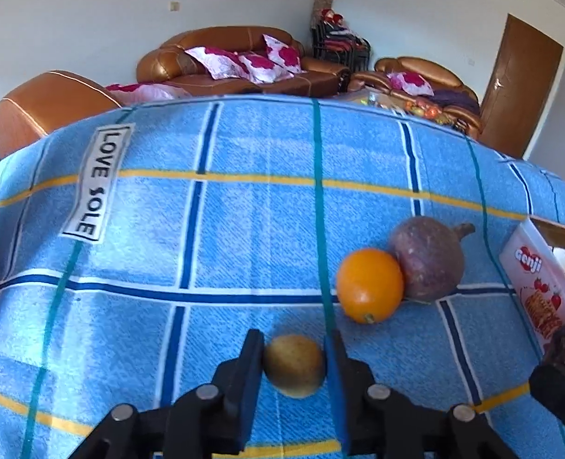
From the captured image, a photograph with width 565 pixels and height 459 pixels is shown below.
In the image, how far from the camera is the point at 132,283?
140 mm

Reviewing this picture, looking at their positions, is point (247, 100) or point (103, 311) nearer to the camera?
point (103, 311)

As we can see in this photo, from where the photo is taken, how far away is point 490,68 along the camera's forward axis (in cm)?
256.7

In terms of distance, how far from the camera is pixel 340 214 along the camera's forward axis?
0.18 metres

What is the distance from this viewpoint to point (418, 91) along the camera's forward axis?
259.8cm

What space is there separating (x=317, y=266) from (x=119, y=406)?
12.7 centimetres

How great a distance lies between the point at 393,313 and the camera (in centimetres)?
14.6

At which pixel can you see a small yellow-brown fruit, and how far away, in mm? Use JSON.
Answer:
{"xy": [295, 365], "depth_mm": 98}

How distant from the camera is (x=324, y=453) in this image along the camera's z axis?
8.9 centimetres

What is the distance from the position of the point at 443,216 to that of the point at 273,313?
154 millimetres

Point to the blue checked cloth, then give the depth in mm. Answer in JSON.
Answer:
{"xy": [208, 237], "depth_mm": 162}

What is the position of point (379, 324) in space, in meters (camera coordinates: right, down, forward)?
(0.052, 0.050, 0.140)

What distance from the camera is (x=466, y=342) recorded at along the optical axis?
0.435ft

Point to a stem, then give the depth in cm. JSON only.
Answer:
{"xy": [465, 230], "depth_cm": 14.7}

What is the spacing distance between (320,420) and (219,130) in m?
0.19

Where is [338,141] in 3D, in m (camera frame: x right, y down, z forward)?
(0.041, -0.066, 0.204)

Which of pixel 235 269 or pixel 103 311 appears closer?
pixel 103 311

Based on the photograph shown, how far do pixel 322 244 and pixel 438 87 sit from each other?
3582mm

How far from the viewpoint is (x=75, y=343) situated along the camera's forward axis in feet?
0.34
